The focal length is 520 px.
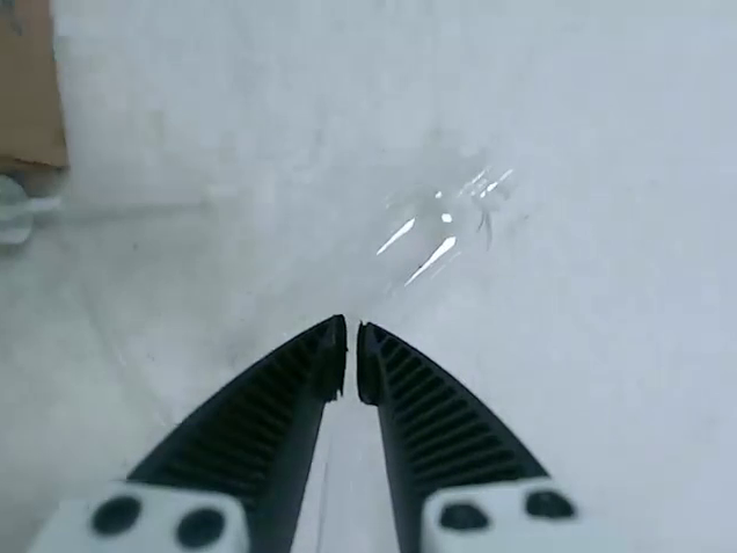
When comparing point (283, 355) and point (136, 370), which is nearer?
point (283, 355)

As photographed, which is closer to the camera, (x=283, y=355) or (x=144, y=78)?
(x=283, y=355)

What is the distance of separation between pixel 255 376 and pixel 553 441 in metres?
0.162

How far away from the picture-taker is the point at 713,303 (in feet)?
0.757

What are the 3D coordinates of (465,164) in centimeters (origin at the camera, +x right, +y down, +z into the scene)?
(4.0, -4.7, 21.6)

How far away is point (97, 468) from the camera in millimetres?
203

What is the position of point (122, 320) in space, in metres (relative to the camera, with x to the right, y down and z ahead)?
(-0.096, 0.017, 0.207)

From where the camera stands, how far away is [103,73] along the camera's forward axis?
0.668 ft

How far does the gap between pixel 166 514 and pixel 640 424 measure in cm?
21.7

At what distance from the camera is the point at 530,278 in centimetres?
21.7

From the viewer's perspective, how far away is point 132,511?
76 mm

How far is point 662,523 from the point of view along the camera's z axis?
0.233m

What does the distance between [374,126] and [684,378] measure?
17.5 centimetres

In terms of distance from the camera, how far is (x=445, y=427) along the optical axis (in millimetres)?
100

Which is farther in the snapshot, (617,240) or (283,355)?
(617,240)

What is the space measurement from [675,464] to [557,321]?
0.085 meters

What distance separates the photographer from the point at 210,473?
3.41 inches

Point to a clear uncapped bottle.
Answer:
(443, 231)
